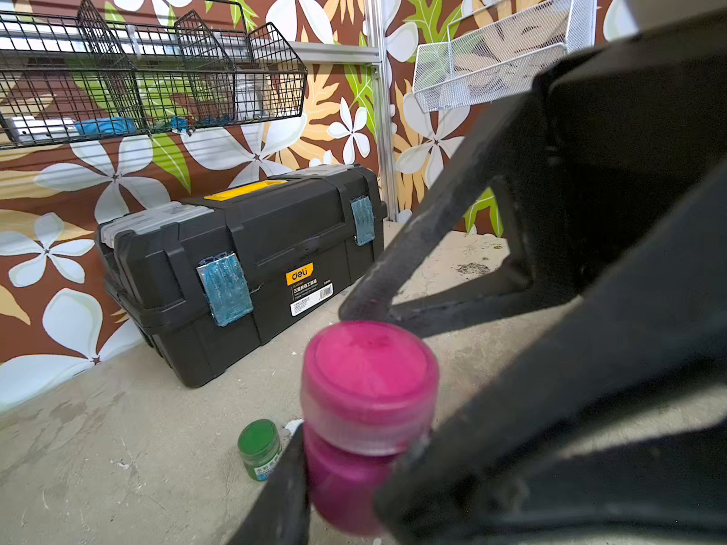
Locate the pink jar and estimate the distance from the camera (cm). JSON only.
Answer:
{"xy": [341, 496], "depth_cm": 6.7}

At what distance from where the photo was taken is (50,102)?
39.3 centimetres

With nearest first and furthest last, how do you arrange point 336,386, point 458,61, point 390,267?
point 336,386 → point 390,267 → point 458,61

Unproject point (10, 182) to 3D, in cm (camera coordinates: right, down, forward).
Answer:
(-44.2, -10.5, 38.6)

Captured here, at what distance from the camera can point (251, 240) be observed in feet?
1.252

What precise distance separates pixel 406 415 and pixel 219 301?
340mm

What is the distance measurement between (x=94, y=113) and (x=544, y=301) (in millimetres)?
573

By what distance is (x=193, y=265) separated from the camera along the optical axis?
1.105ft

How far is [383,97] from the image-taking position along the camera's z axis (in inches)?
31.03

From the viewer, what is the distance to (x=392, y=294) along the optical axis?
89mm

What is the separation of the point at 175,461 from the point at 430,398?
33.8 centimetres

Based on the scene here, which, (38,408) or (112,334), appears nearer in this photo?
(38,408)

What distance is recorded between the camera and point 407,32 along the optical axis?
696 millimetres

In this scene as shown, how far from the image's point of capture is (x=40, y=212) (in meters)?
0.410

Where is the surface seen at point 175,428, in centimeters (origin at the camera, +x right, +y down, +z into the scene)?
(-20.1, 15.7, 33.2)

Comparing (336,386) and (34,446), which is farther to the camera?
(34,446)

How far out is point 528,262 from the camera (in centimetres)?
9.7

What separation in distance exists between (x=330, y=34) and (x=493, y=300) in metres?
0.765
